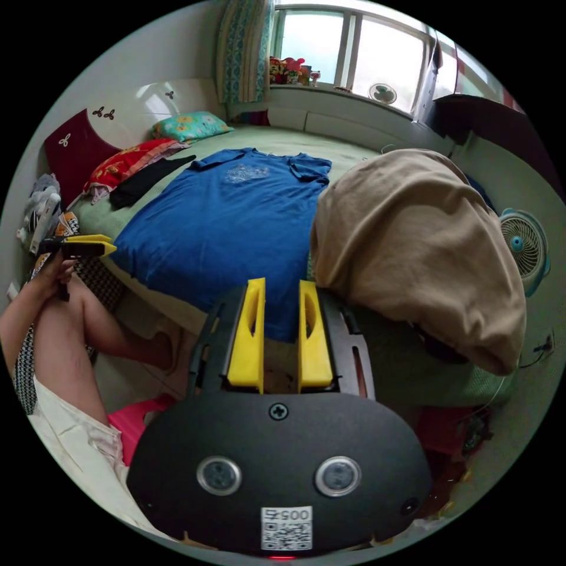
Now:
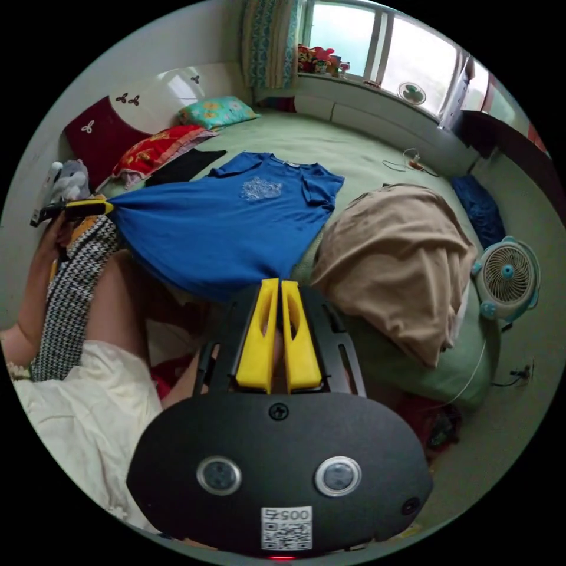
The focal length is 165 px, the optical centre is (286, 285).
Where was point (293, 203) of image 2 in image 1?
[283, 181]
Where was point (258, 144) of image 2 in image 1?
[235, 146]
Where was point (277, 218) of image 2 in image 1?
[265, 199]
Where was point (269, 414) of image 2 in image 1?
on the gripper
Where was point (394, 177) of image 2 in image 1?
hidden
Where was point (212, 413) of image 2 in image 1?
on the gripper
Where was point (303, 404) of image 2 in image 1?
on the gripper
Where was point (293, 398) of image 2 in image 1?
on the gripper
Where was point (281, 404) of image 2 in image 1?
on the gripper
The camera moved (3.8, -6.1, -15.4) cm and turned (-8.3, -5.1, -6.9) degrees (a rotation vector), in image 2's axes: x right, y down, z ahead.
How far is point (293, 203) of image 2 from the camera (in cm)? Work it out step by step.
In image 1: (283, 181)
Lens distortion: too large to triangulate
Estimated depth ≈ 53.9 cm
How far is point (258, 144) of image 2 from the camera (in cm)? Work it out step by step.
In image 1: (235, 146)
Lens distortion: too large to triangulate
Estimated depth ≈ 75.8 cm
